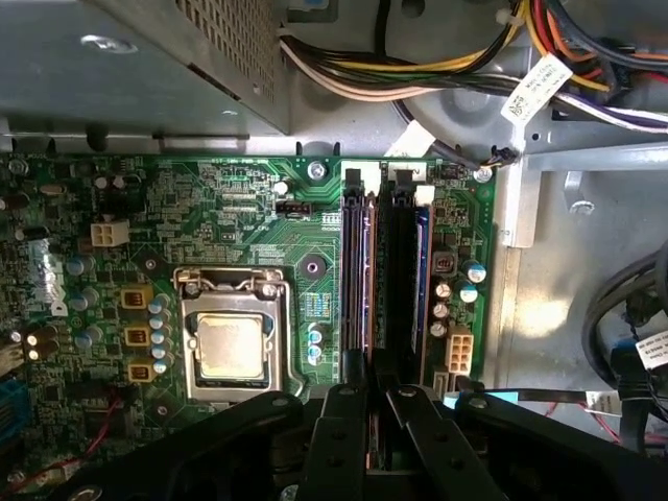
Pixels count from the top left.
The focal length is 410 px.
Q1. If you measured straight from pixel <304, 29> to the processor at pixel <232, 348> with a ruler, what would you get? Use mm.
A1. 145

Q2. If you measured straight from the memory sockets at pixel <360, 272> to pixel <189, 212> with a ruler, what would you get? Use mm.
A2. 82

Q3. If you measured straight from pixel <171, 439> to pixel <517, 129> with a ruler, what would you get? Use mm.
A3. 178

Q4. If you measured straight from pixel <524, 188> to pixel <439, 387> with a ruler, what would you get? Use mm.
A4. 99

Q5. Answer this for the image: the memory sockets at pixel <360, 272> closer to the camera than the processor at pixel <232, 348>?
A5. yes

